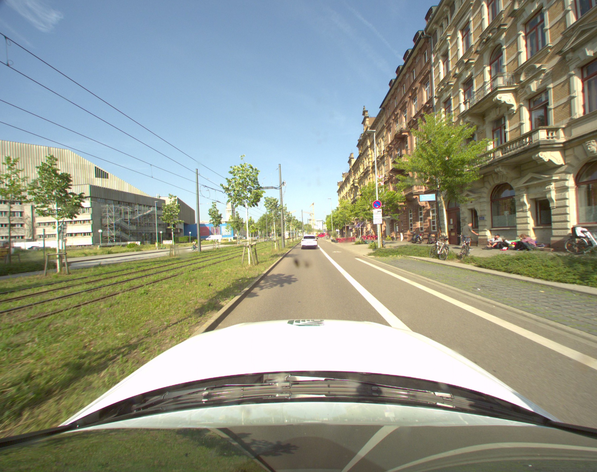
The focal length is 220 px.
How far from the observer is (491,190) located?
560 inches

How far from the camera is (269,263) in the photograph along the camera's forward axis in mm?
11370

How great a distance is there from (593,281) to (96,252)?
1715 inches

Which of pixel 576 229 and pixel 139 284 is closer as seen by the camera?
pixel 139 284

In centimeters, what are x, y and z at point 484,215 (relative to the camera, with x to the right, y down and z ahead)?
(1198, -124, 1473)

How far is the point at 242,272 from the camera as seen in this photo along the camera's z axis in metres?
9.09

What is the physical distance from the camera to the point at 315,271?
9366mm

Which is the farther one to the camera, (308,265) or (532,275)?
(308,265)

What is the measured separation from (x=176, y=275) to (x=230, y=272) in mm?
2327

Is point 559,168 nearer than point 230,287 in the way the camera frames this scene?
No

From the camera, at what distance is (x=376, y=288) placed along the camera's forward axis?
247 inches

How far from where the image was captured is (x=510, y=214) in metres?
13.2

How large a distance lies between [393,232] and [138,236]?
7204cm

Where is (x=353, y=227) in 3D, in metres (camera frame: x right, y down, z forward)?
(12.92, -1.89, 56.52)

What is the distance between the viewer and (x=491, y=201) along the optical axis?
14357 millimetres

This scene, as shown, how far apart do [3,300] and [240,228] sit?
115 feet

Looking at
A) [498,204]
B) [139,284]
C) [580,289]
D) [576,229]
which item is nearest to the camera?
[580,289]

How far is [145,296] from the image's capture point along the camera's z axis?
6020mm

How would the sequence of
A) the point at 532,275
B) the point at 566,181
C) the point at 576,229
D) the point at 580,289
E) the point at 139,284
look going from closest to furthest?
1. the point at 580,289
2. the point at 532,275
3. the point at 139,284
4. the point at 576,229
5. the point at 566,181

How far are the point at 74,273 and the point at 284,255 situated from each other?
37.1 ft

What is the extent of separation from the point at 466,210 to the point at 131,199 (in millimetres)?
79746

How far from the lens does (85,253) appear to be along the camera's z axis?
2946cm

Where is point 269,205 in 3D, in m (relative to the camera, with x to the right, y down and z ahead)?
(-3.08, -2.74, 20.96)
